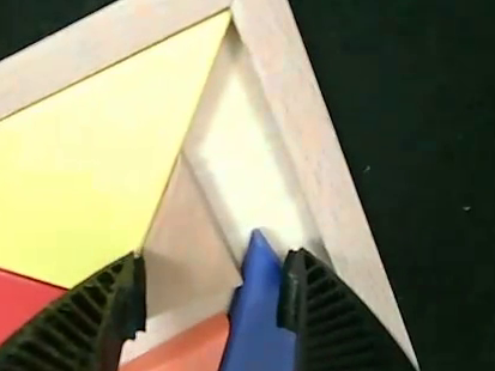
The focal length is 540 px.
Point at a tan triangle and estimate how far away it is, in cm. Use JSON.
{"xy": [193, 277], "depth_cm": 13.7}
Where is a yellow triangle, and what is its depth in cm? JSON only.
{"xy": [47, 195], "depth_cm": 12.6}
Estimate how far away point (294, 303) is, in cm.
11.7
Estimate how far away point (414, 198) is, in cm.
12.9
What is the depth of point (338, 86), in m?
0.118
